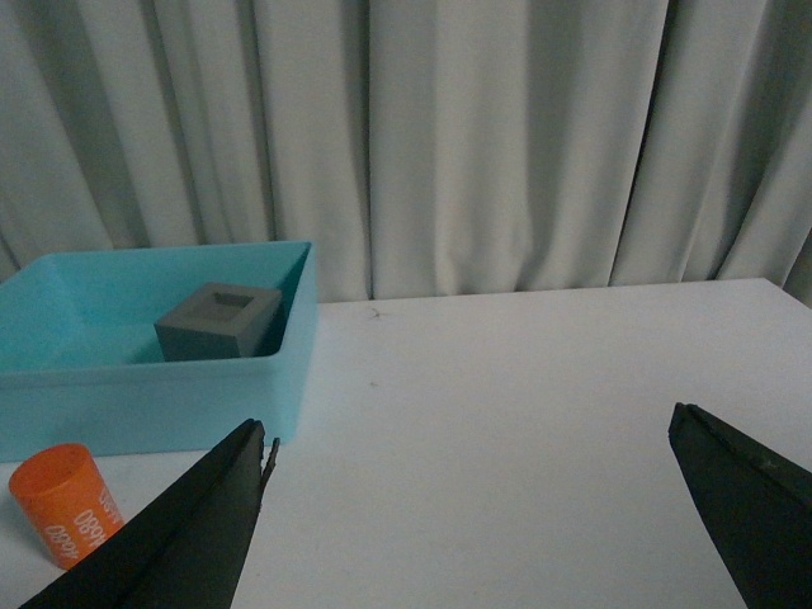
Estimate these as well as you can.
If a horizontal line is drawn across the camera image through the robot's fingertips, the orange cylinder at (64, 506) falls below it.
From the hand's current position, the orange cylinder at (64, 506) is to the left.
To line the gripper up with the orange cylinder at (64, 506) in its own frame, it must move 210 mm down.
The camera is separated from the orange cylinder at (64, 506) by 333 mm.
